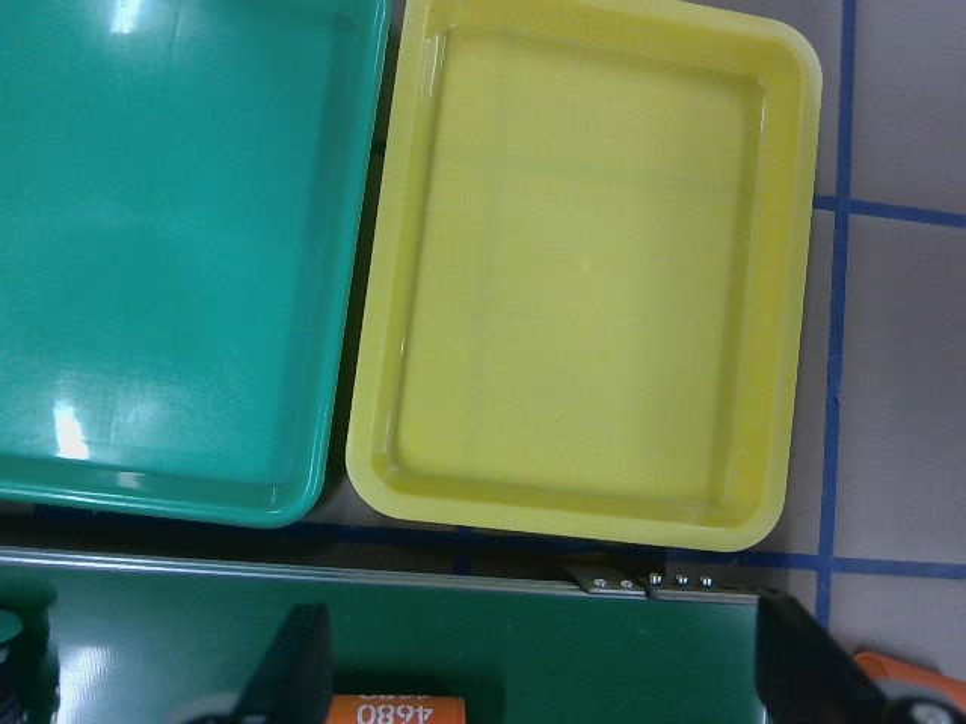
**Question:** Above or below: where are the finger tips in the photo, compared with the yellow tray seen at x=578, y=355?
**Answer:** below

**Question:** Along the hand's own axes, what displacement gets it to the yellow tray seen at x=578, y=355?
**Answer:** 4.6cm to the right, 3.1cm up, 28.7cm forward

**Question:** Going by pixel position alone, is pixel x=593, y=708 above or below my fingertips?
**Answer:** below

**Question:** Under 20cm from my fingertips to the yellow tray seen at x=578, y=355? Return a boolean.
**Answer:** false

